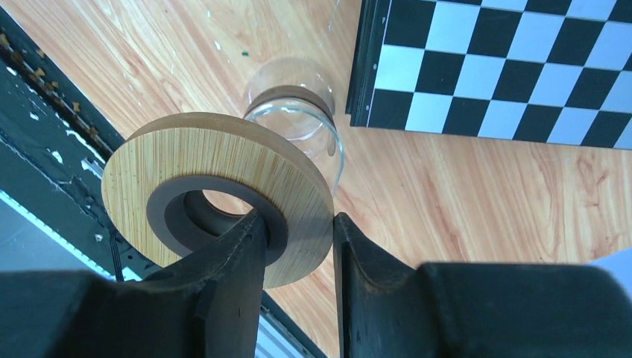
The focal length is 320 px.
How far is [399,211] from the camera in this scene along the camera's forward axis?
0.39 m

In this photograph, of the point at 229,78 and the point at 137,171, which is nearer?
the point at 137,171

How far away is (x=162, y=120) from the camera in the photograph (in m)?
0.12

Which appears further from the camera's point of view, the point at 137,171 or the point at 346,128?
the point at 346,128

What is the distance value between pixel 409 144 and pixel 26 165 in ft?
1.33

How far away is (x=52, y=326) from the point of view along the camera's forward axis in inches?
1.30

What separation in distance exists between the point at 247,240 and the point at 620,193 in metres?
0.49

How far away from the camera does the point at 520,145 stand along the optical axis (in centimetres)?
35.0

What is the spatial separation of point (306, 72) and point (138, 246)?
8.50 inches

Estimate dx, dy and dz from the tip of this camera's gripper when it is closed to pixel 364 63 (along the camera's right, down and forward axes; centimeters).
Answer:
(4.9, -11.3, 11.9)

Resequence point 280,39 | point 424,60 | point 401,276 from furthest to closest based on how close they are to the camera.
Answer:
point 280,39 → point 424,60 → point 401,276

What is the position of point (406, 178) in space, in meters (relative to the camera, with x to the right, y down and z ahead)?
(0.107, 0.002, 0.365)

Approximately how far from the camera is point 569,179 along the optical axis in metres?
0.38

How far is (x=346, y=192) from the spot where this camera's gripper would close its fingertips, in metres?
0.23

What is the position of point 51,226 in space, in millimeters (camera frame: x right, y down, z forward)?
(-306, 57, 370)

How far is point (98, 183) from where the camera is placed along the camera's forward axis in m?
0.35

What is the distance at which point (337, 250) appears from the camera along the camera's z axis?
0.11 meters

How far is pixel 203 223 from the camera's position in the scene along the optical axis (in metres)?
0.16

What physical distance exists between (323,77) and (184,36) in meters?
0.13

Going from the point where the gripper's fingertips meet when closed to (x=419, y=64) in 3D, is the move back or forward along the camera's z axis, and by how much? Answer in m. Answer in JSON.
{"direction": "forward", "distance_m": 0.118}

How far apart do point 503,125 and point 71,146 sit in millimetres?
430

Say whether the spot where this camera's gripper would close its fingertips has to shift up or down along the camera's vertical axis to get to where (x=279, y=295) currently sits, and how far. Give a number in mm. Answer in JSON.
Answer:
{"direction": "down", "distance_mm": 148}

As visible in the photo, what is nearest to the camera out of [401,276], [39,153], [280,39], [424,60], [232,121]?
[401,276]

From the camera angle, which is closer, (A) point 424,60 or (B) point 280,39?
(A) point 424,60

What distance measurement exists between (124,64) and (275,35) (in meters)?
0.14

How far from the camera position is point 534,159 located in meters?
0.36

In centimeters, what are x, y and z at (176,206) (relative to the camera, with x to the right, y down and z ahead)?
(-6.0, 1.3, 14.0)
